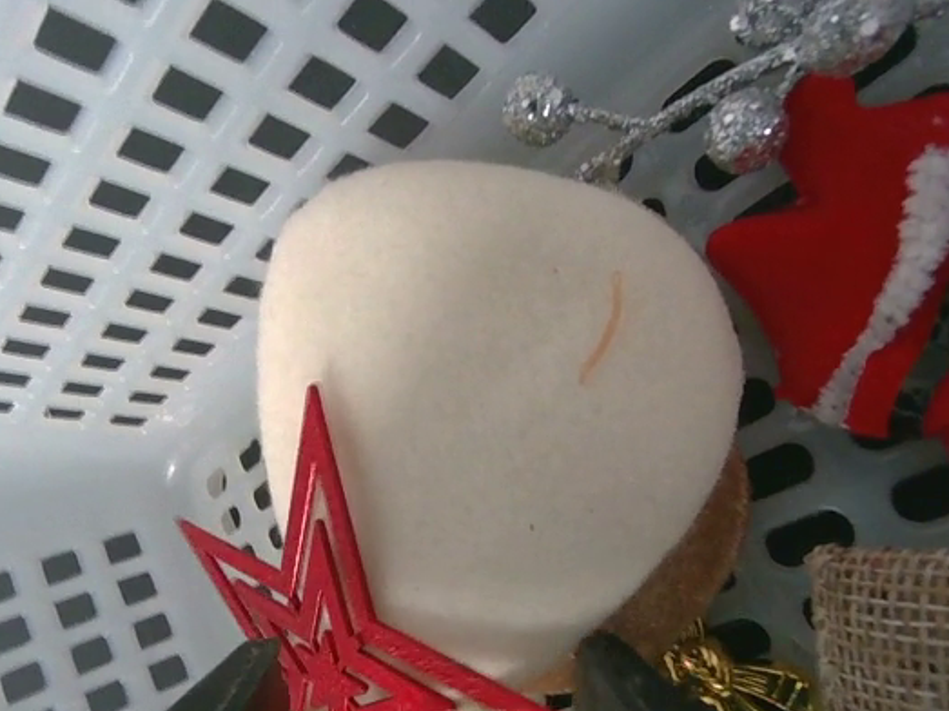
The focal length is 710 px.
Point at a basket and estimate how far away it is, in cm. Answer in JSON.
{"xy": [75, 171], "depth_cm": 9.6}
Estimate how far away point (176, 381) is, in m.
0.15
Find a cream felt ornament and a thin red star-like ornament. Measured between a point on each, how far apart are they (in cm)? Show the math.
Cream felt ornament: pixel (518, 345), depth ≈ 8.0 cm
Thin red star-like ornament: pixel (365, 681), depth ≈ 9.0 cm
Gap in the image plane ≈ 4.5 cm
Depth gap = 9.0 - 8.0 = 1.0 cm
Distance = sqrt(gap in the image plane^2 + depth gap^2) = sqrt(4.5^2 + 1.0^2) = 4.6 cm
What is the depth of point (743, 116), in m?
0.08
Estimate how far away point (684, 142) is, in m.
0.09
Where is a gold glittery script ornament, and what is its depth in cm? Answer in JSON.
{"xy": [764, 702], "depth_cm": 9.1}
